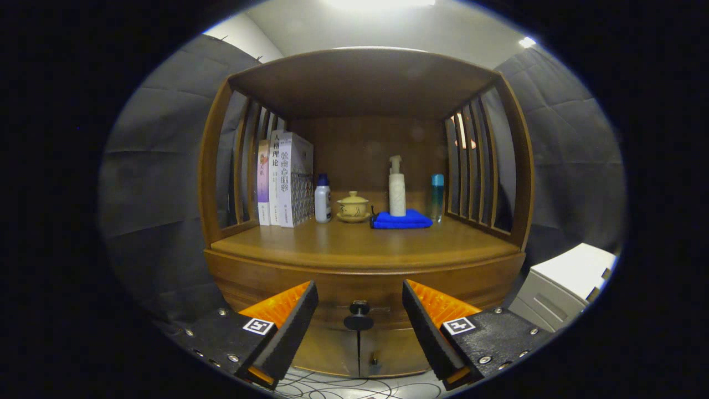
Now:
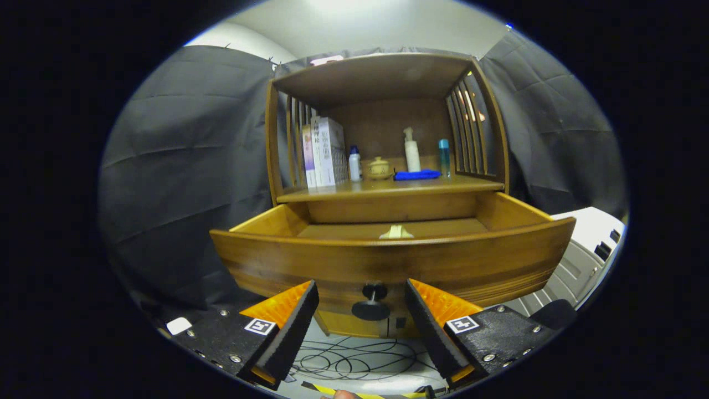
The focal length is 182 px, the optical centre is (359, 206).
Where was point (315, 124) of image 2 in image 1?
[275, 140]
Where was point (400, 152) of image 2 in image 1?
[381, 186]
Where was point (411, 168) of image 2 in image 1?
[394, 210]
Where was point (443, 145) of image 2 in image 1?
[437, 182]
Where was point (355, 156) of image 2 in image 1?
[324, 189]
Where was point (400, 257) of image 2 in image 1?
moved
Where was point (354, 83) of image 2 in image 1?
[336, 89]
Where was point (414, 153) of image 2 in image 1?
[400, 190]
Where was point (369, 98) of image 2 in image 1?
[352, 112]
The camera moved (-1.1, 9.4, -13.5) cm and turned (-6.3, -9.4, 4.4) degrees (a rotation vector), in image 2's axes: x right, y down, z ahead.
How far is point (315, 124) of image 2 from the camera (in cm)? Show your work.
Match in image 1: (275, 140)
Lens distortion: too large to triangulate
Depth ~ 51.3 cm
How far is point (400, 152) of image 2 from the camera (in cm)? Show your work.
Match in image 1: (381, 186)
Lens distortion: too large to triangulate
Depth ~ 65.5 cm
